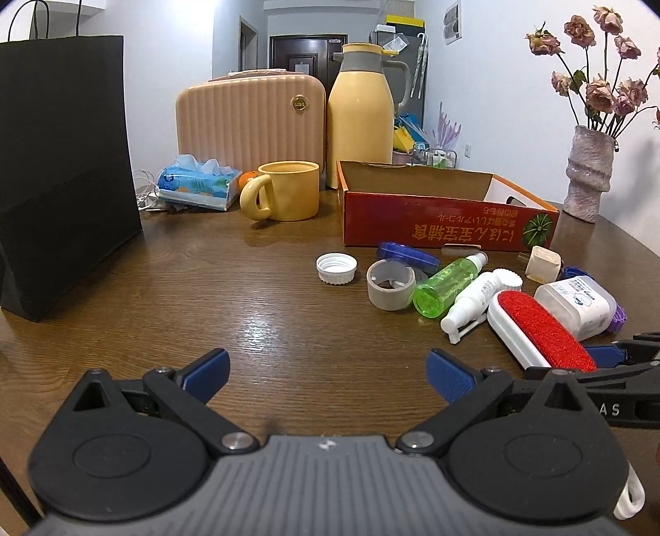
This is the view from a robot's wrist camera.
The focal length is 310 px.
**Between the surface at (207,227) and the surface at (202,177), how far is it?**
10.1 centimetres

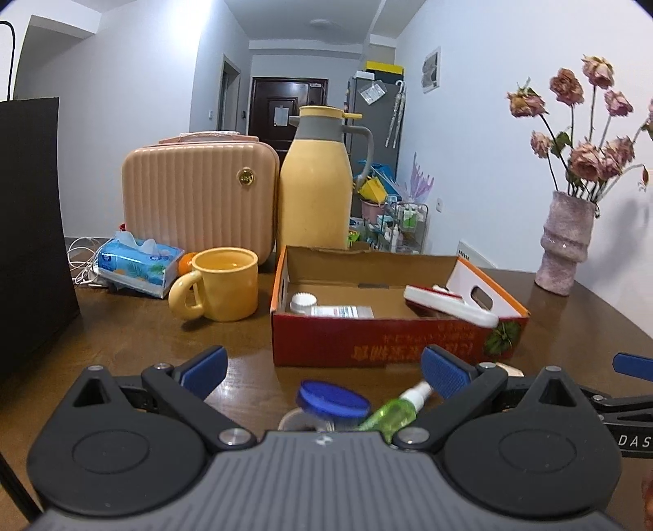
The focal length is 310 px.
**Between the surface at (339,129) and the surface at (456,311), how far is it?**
37.1 centimetres

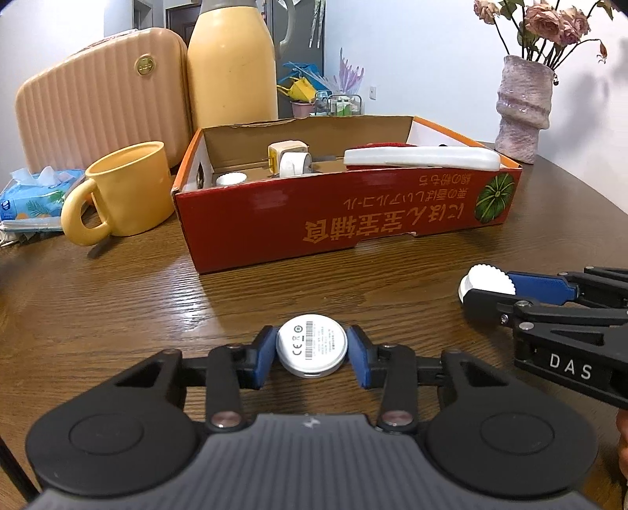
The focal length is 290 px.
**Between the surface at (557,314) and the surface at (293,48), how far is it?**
302.5 centimetres

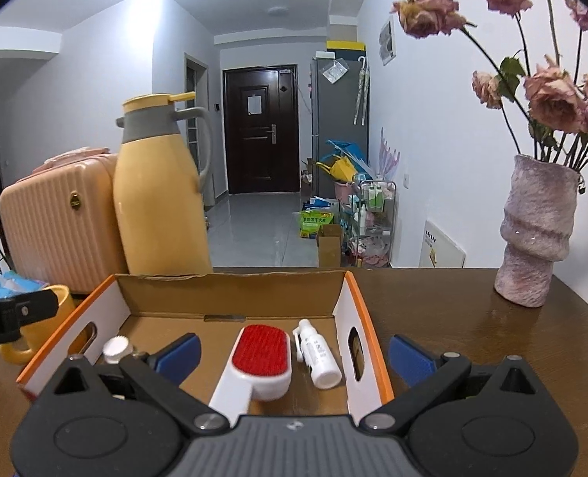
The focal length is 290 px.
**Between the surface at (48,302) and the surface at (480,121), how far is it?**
115.3 centimetres

